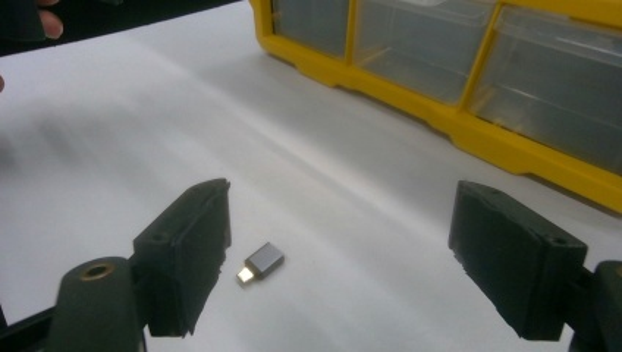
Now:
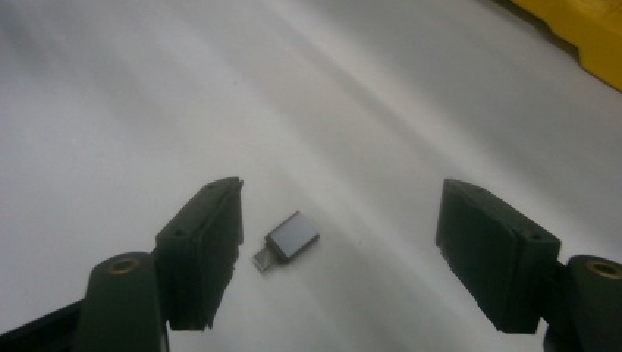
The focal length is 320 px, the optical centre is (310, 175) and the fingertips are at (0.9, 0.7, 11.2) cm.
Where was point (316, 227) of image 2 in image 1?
[282, 253]
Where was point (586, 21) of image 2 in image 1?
[446, 118]
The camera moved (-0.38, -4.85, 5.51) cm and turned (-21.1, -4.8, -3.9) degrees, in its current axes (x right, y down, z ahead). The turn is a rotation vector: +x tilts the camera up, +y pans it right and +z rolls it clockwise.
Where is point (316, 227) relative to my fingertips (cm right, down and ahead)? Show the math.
Same point in image 1: (282, 253)
Lens distortion: small
Without the rotation = (282, 253) rotated by (21.1, 4.8, 3.9) degrees = (308, 132)
Shift in y = 132 − 227 = -95 px
Pixels from centre = 132 − 175 = -43 px
Depth = (focal length × move down − pixels from centre × move ahead) / shift = (320 × (-4.85) − (-43) × 5.51) / (-95) = (-1552 − (-236.93)) / (-95) = -1315.07 / (-95) = 13.8 cm
Right of the camera = (x − centre x) × depth / focal length = (316 − 310) × 13.8 / 320 = 0.3 cm
Down from the camera = (y − centre y) × depth / focal length = (227 − 175) × 13.8 / 320 = 2.2 cm
From the fingertips = (right, down, depth) − fingertips = (0.3, 2.2, 13.8) − (0.9, 0.7, 11.2) = (-0.6, 1.5, 2.6) cm
Between the fingers? no
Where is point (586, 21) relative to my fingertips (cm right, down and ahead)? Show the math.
Same point in image 1: (446, 118)
Lens distortion: small
Without the rotation = (446, 118) rotated by (21.1, 4.8, 3.9) degrees = (511, -12)
Shift in x = 511 − 586 = -75 px
Pixels from centre = 511 − 310 = 201 px
Depth = (focal length × move right − pixels from centre × move ahead) / shift = (320 × (-0.38) − 201 × 5.51) / (-75) = (-121.6 − 1107.51) / (-75) = -1229.11 / (-75) = 16.4 cm
Right of the camera = (x − centre x) × depth / focal length = (586 − 310) × 16.4 / 320 = 14.1 cm
Down from the camera = (y − centre y) × depth / focal length = (21 − 175) × 16.4 / 320 = -7.9 cm
From the fingertips = (right, down, depth) − fingertips = (14.1, -7.9, 16.4) − (0.9, 0.7, 11.2) = (13.2, -8.6, 5.2) cm
Between the fingers? no
